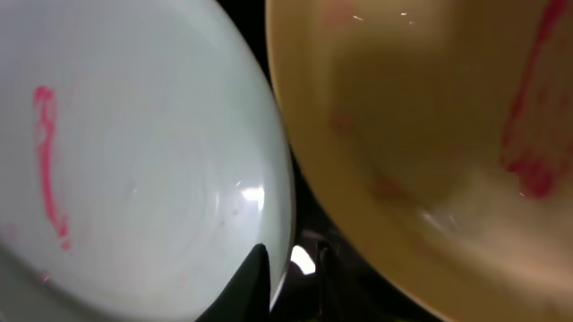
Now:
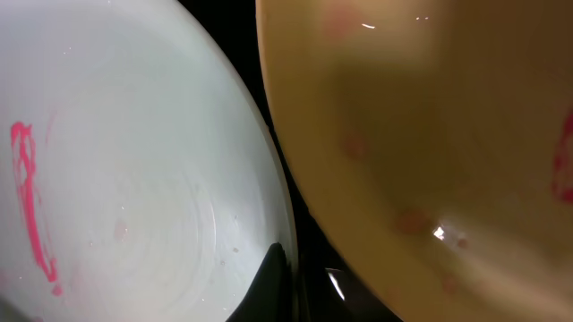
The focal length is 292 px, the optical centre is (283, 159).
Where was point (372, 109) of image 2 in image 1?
[345, 86]
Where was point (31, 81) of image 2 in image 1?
[43, 61]
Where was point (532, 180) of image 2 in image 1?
[479, 148]
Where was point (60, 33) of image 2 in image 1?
[71, 17]
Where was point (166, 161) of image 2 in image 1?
[165, 134]
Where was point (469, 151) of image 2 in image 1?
[427, 123]
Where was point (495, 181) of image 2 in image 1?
[449, 149]
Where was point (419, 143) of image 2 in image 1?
[385, 116]
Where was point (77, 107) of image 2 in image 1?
[85, 85]
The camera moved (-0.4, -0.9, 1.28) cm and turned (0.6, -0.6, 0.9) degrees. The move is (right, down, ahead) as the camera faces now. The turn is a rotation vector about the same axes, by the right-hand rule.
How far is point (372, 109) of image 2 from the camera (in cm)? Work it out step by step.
Match in image 1: (345, 86)
Lens distortion: small
Without the rotation = (345, 86) rotated by (-0.6, 0.6, -0.9) degrees = (347, 88)
Disparity in x = 347 - 372 = -25 px
Pixels from centre = 347 - 283 = 64 px
Depth = (focal length * move right - pixels from centre * move ahead) / disparity = (292 * (-0.4) - 64 * 1.28) / (-25) = (-116.8 - 81.92) / (-25) = -198.72 / (-25) = 7.9 cm
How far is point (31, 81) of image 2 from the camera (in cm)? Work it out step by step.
Match in image 1: (43, 61)
Lens distortion: small
Without the rotation = (43, 61) rotated by (-0.6, 0.6, -0.9) degrees = (47, 69)
Disparity in x = 47 - 31 = 16 px
Pixels from centre = 47 - 283 = -236 px
Depth = (focal length * move right - pixels from centre * move ahead) / disparity = (292 * (-0.4) - (-236) * 1.28) / 16 = (-116.8 - (-302.08)) / 16 = 185.28 / 16 = 11.6 cm
